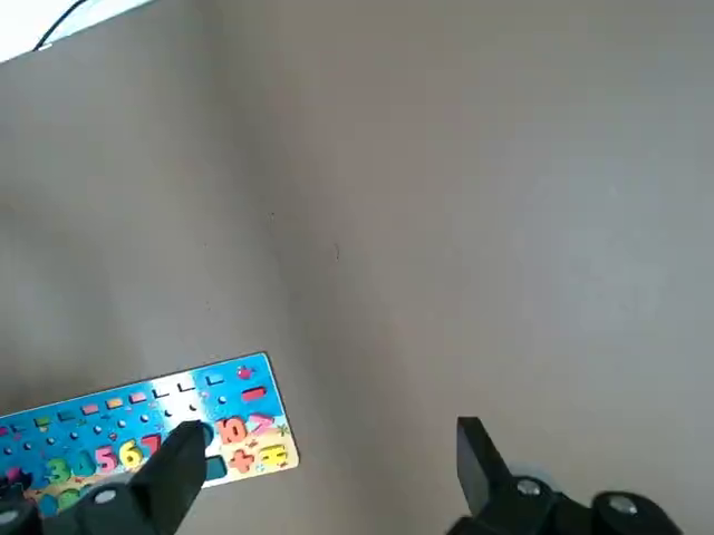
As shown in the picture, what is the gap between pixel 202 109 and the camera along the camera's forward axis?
0.56m

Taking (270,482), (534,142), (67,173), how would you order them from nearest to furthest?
(534,142) < (67,173) < (270,482)

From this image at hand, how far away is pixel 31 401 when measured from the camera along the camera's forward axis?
2.096 ft

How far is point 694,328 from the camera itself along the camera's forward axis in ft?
1.87

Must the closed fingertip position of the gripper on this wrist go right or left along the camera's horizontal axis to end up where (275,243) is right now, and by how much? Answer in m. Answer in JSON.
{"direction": "left", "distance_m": 0.104}

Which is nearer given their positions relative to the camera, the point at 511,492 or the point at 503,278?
the point at 511,492

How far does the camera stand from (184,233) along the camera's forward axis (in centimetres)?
58.9

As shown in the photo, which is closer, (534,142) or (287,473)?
(534,142)

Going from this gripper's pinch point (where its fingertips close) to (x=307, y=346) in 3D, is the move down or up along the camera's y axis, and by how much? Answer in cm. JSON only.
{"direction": "down", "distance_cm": 5.2}

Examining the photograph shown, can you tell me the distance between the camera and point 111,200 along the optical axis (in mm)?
588

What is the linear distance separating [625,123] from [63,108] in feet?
2.40

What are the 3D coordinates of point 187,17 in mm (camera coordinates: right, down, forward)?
(-218, -323, 548)

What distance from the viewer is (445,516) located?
631 mm

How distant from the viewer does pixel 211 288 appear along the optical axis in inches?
23.58

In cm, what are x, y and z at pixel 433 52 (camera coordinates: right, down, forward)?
(9.4, -27.2, 53.8)

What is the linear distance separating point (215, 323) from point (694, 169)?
660 mm

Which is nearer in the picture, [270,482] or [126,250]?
[126,250]

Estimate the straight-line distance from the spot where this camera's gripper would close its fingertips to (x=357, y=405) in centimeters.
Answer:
47.8

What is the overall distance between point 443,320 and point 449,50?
34.7 centimetres

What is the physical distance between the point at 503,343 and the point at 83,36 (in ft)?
2.26

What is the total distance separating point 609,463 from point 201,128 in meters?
0.73

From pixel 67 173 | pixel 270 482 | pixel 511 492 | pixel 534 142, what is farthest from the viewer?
pixel 270 482

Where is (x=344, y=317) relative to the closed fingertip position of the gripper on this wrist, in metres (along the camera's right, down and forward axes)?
(-0.011, 0.011, 0.439)

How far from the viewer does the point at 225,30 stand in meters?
0.55

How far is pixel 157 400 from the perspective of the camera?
2.057 feet

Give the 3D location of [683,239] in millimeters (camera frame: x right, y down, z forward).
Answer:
(420, -39, 554)

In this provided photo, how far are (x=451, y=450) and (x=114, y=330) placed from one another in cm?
51.2
